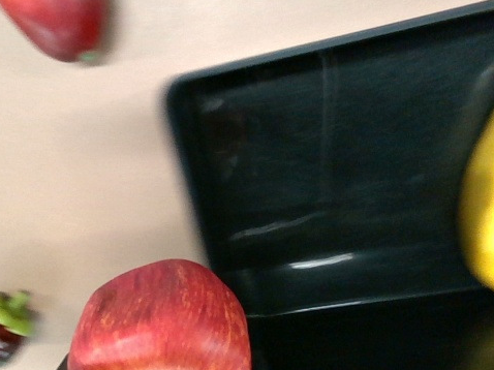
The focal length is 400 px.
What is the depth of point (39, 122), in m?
0.309
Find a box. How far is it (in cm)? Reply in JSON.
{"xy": [325, 151], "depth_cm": 29.9}
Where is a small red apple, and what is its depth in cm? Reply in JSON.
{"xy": [161, 364], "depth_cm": 12.3}
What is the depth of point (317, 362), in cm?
31.1
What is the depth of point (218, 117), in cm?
29.4
